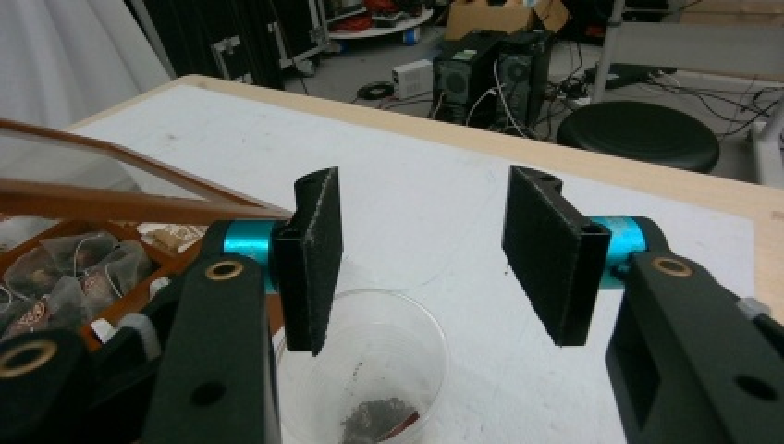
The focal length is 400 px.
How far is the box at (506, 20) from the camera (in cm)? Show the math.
Physical span: about 71.2 cm
Opposite edges: (450, 20), (566, 20)
Apparent span = 566 - 450 = 116 px
Depth = focal length * physical span / apparent span = 400 * 71.2 / 116 = 245.5 cm
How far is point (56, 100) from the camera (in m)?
1.489
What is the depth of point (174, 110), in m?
0.609
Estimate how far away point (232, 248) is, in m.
0.083
